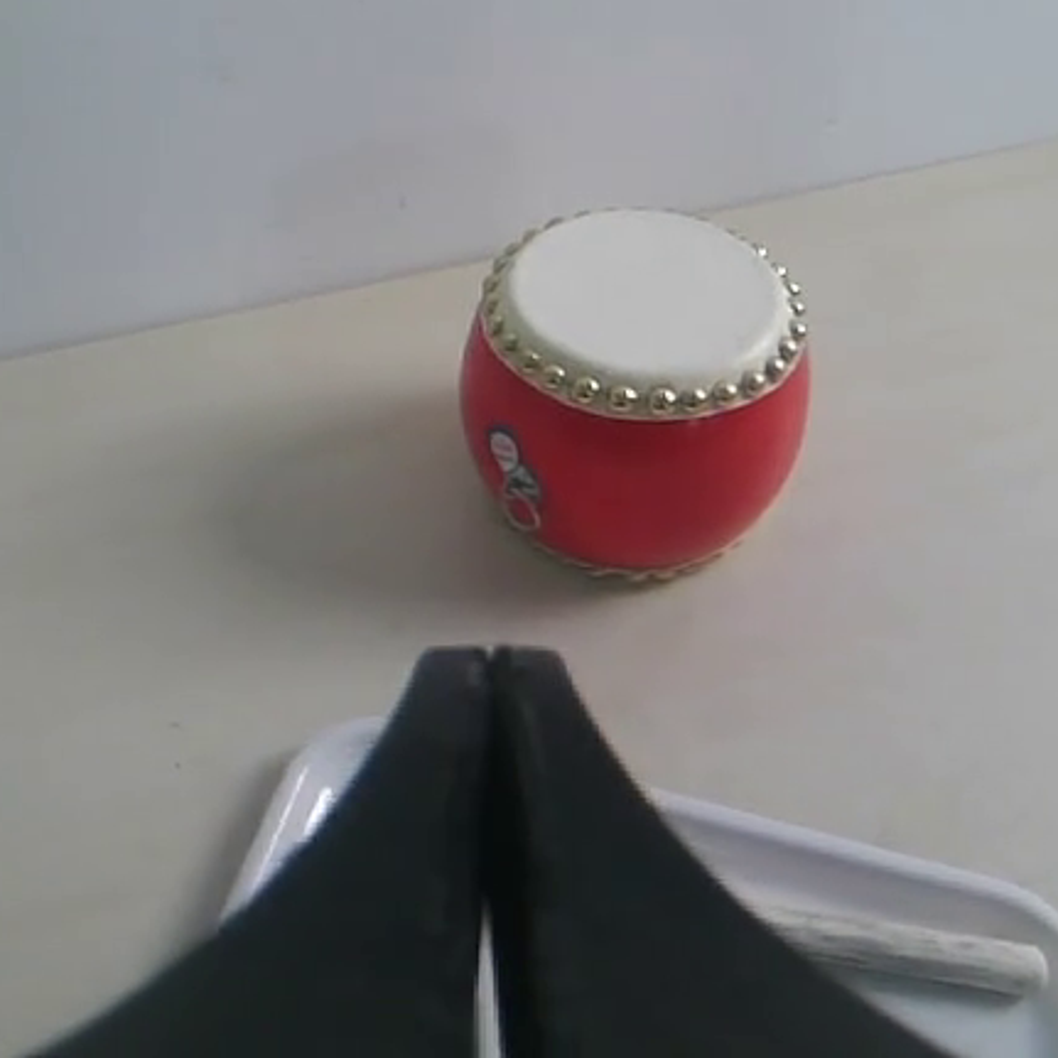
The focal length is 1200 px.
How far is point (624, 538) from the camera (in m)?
0.45
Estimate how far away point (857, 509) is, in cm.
51.7
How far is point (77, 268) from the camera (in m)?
0.57
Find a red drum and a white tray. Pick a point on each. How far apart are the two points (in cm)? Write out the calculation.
Red drum: pixel (637, 359), depth ≈ 42.3 cm
White tray: pixel (796, 867), depth ≈ 39.6 cm
Difference across the image ≈ 17.4 cm
Depth difference = 42.3 - 39.6 = 2.7 cm
Straight-line distance = √(difference across the image² + depth difference²) = √(17.4² + 2.7²) = 17.6 cm
